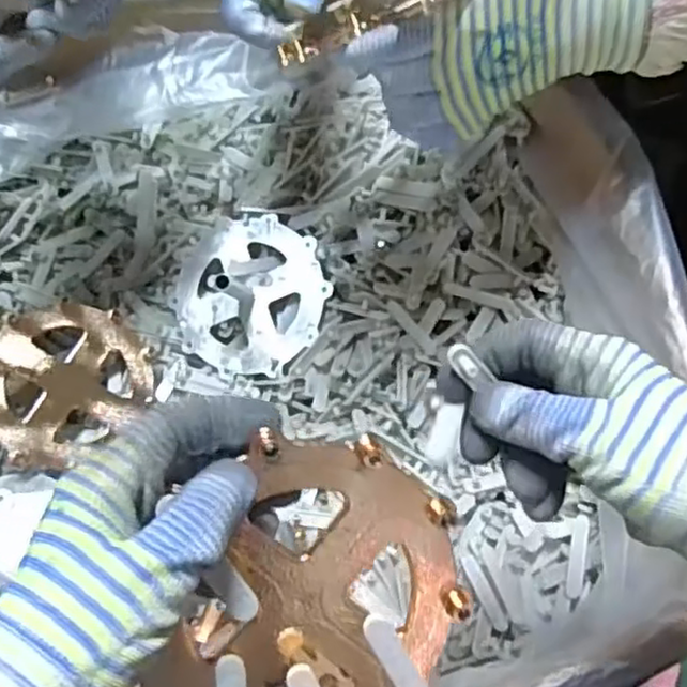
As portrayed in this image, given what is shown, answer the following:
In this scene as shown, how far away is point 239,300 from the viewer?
629 mm

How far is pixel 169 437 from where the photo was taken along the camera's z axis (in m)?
0.277

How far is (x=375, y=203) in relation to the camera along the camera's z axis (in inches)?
24.33

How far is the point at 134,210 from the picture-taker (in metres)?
0.688

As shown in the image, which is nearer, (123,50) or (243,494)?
(243,494)

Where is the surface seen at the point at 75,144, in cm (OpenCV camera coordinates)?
(-25.4, -18.9, 71.3)

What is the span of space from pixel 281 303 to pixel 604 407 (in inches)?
14.55

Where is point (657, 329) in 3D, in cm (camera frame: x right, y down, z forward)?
(19.5, -1.0, 47.4)

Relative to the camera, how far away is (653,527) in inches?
11.57

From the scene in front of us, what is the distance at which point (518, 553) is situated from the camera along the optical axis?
0.552 meters

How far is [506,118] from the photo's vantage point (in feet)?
1.974

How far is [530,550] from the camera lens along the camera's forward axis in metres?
0.544

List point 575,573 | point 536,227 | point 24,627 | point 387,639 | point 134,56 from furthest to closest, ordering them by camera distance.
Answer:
point 134,56 → point 536,227 → point 575,573 → point 387,639 → point 24,627

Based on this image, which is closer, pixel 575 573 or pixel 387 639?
pixel 387 639

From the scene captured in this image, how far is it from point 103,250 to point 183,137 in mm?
126

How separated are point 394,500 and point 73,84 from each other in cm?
54.4

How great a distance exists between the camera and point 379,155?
642 millimetres

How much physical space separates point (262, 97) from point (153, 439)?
474 millimetres

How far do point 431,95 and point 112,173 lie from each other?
0.368m

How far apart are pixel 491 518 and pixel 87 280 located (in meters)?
0.408

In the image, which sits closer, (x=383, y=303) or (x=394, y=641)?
(x=394, y=641)

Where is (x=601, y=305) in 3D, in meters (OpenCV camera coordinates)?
(0.174, -0.027, 0.515)

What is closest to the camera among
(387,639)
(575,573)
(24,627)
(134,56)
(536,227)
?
(24,627)
